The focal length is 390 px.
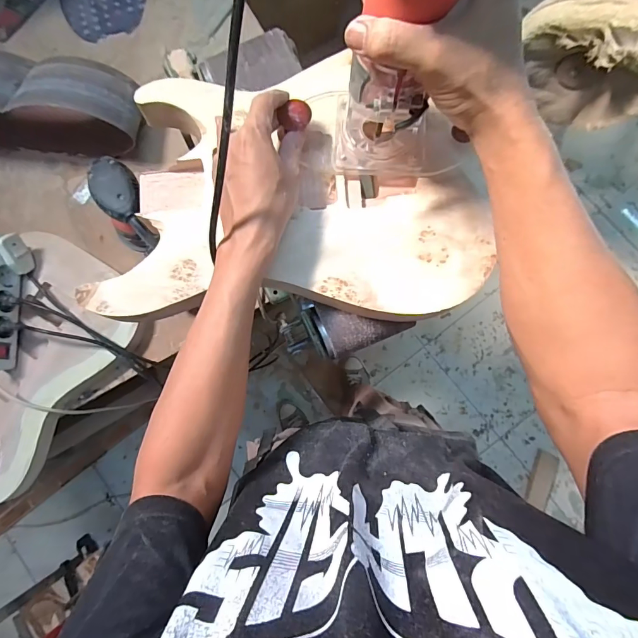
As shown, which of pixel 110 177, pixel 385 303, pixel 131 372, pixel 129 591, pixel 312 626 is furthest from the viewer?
pixel 131 372

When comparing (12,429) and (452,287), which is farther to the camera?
(12,429)

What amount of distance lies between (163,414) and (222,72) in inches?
16.72

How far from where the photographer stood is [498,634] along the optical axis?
176mm

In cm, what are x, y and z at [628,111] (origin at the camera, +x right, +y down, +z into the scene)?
(53.9, -36.2, 77.4)

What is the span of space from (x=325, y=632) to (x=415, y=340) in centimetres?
126.0

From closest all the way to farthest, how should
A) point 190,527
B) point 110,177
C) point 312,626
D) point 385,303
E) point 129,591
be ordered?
point 312,626 → point 129,591 → point 190,527 → point 385,303 → point 110,177

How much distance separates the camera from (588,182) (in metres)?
1.52

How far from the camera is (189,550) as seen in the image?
0.26 m

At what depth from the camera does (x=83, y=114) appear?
2.112ft

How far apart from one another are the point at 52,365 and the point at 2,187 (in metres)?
0.40

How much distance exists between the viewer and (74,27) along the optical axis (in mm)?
791

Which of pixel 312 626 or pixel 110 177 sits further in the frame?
pixel 110 177

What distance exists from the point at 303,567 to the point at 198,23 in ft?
3.15

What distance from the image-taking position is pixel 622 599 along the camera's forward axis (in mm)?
196

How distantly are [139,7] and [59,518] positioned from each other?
1541 millimetres

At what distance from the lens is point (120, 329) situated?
25.71 inches

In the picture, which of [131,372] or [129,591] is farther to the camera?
[131,372]

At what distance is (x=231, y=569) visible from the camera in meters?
0.24

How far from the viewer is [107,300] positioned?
0.39m

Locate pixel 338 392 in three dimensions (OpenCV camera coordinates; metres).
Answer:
(0.059, 0.265, 1.377)

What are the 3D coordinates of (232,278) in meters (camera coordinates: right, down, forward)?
(-0.078, -0.034, 0.339)

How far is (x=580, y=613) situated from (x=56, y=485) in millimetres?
1549
